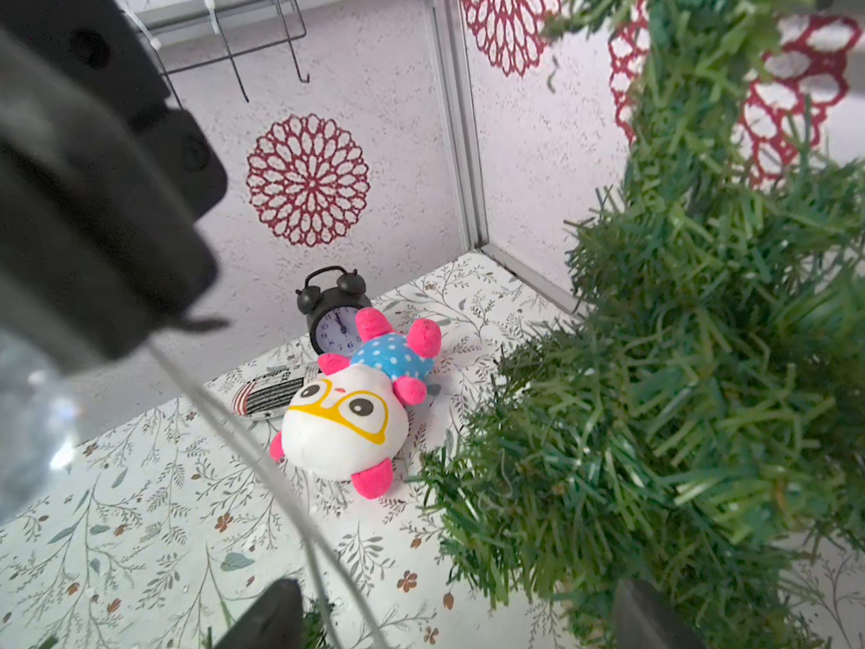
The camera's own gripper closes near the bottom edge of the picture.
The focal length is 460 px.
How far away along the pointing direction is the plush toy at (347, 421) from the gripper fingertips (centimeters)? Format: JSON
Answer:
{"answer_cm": 29.2}
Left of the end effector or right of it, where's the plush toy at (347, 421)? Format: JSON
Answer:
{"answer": "left"}
